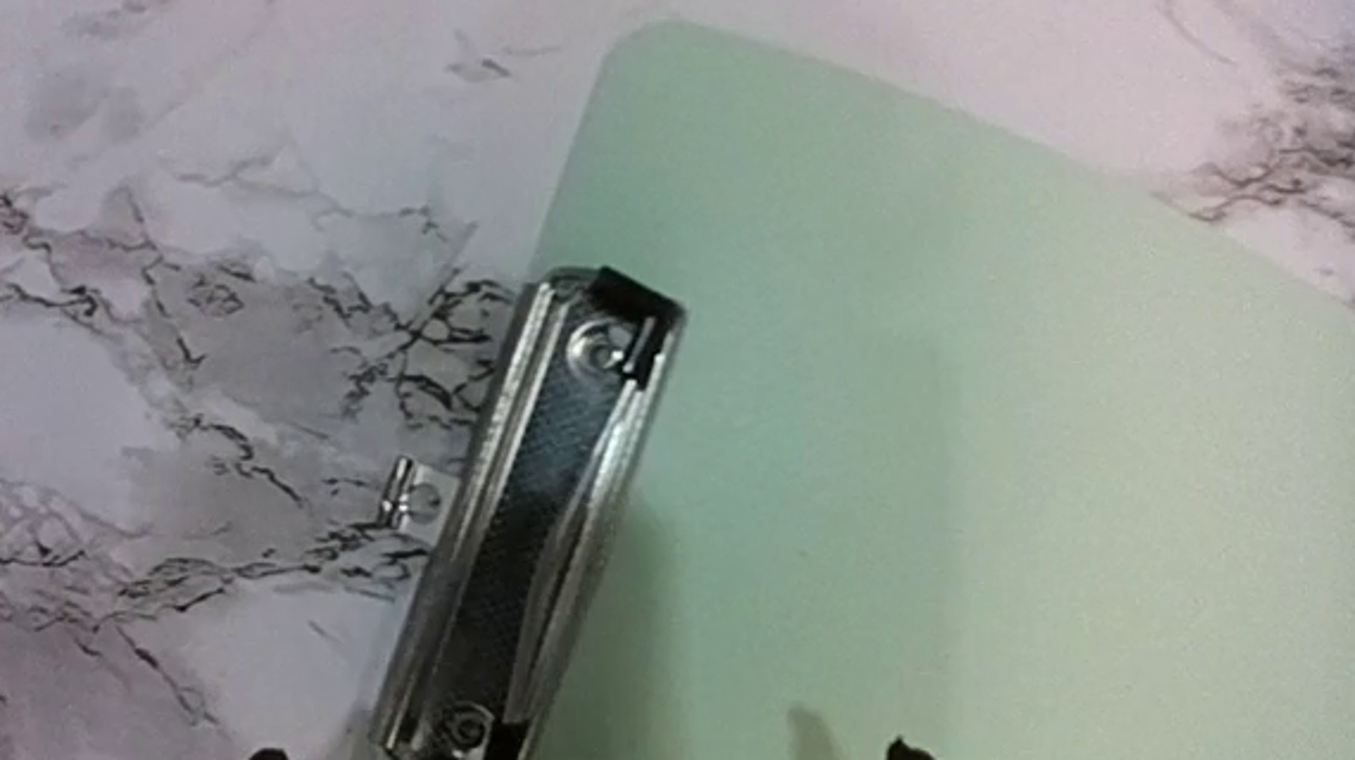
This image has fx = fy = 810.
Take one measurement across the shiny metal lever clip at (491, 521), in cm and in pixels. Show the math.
Actual span: about 4.3 cm
Opposite edges: (387, 487), (604, 559)
Span in pixels = sqrt((604 - 387)^2 + (559 - 487)^2) = 229 px
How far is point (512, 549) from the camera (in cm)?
13.8
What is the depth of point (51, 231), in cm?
16.4
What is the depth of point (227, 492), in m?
0.15
